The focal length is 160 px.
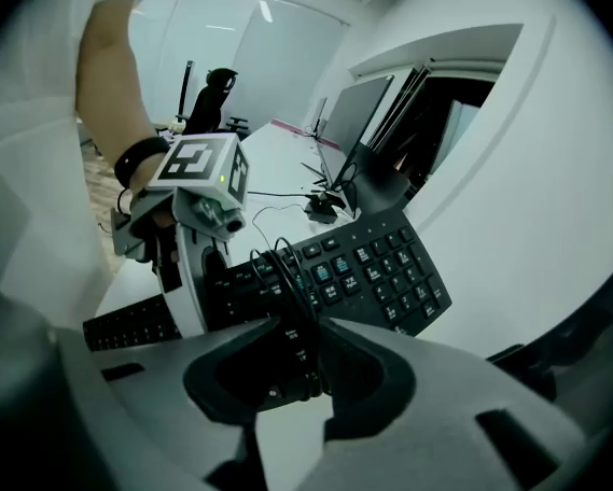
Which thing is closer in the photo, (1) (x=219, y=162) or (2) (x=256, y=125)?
(1) (x=219, y=162)

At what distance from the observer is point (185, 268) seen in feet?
0.324

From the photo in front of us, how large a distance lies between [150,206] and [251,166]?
1.977ft

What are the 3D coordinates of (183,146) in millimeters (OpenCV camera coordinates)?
(-113, -90, 111)

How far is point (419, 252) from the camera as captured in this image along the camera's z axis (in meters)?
0.146

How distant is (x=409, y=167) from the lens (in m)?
1.063

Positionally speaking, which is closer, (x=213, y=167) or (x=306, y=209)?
(x=213, y=167)

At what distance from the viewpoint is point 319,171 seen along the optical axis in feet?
2.814

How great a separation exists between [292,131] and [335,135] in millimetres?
1192

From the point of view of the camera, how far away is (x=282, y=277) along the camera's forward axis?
131 mm

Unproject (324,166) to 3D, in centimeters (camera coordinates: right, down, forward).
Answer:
(7.6, -32.3, 61.6)

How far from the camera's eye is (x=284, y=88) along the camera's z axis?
5.505 ft

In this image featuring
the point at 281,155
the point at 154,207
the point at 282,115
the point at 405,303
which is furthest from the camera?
the point at 282,115

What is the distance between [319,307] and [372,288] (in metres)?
0.049

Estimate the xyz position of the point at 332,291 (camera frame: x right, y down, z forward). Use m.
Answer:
(0.021, 0.038, 0.131)

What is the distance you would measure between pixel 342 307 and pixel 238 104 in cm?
286.5

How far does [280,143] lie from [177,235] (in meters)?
1.145

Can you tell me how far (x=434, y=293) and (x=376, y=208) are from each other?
1.465 ft

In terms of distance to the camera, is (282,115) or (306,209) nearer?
(306,209)

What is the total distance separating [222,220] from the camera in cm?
15.0

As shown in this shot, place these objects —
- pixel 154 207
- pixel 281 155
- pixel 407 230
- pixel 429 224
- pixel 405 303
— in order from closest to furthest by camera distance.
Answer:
pixel 154 207, pixel 405 303, pixel 407 230, pixel 429 224, pixel 281 155

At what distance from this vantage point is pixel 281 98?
1.775 meters

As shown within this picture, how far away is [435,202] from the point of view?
0.390 meters
